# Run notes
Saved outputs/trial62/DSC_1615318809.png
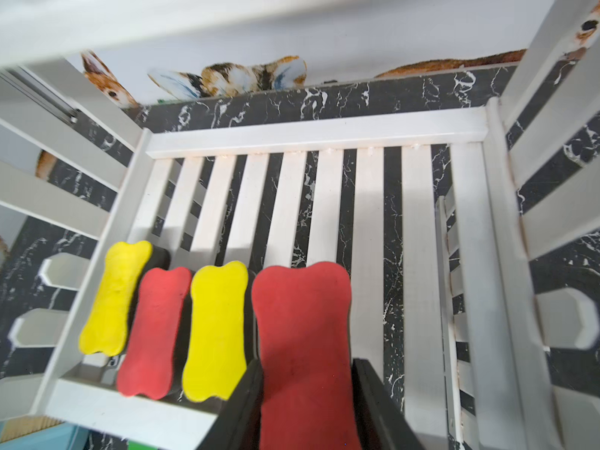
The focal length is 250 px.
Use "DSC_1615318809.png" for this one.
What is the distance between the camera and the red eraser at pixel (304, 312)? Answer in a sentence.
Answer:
Its depth is about 8.9 centimetres.
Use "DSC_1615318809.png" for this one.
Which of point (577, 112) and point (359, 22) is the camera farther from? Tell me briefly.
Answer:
Point (359, 22), I'd say.
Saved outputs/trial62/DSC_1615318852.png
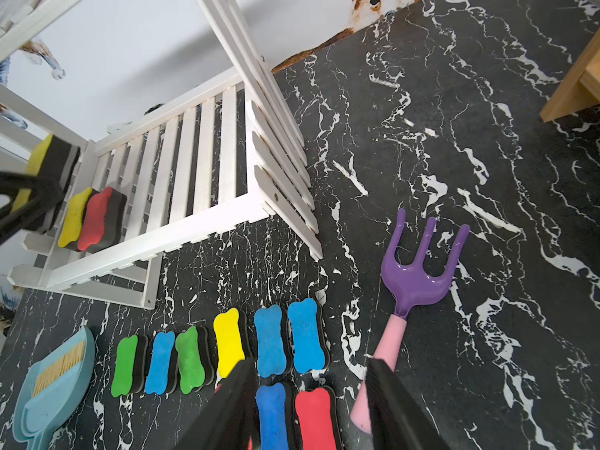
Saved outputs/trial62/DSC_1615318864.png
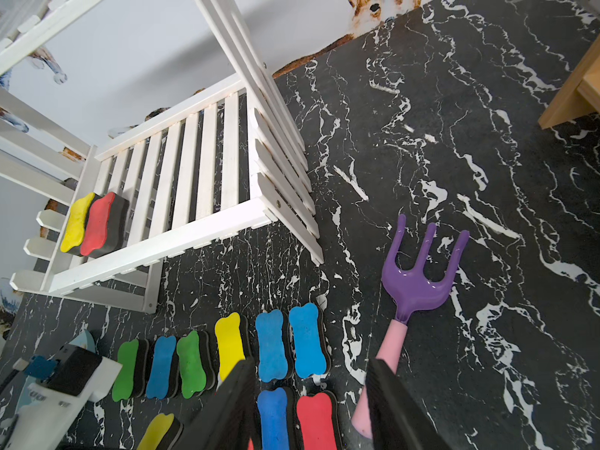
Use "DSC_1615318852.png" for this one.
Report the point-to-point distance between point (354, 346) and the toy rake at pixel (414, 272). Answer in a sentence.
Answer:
It comes to 10.0 centimetres.
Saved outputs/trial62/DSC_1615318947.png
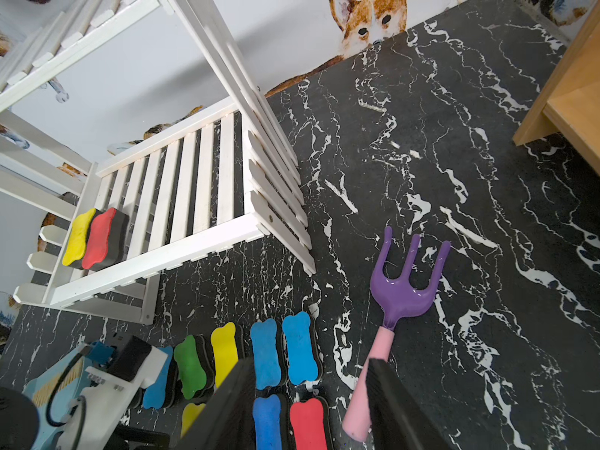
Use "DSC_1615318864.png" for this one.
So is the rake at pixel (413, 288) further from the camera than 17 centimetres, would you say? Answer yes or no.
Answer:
yes
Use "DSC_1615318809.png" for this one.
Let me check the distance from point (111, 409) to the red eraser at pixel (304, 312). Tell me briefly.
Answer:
Roughly 15.3 centimetres in a straight line.
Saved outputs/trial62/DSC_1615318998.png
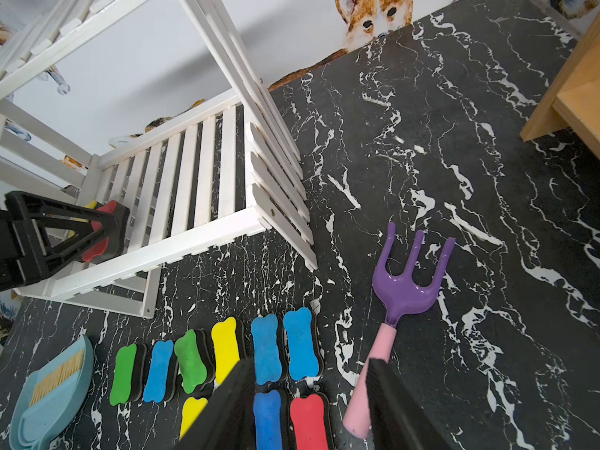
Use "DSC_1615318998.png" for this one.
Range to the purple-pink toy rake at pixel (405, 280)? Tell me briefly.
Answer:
Around 28.7 centimetres.
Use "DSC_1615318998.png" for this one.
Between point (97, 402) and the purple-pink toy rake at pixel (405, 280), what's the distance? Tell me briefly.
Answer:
Roughly 48.6 centimetres in a straight line.
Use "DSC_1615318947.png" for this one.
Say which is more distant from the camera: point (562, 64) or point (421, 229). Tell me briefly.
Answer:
Probably point (421, 229).
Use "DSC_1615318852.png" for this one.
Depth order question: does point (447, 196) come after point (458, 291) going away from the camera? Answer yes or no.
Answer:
yes
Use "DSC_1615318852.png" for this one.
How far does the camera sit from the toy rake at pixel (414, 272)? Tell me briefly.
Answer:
26.8 centimetres.
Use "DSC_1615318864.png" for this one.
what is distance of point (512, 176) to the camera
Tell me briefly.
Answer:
Depth: 28.0 centimetres.
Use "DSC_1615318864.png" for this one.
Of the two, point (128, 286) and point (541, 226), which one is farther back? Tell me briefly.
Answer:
Farther: point (128, 286)
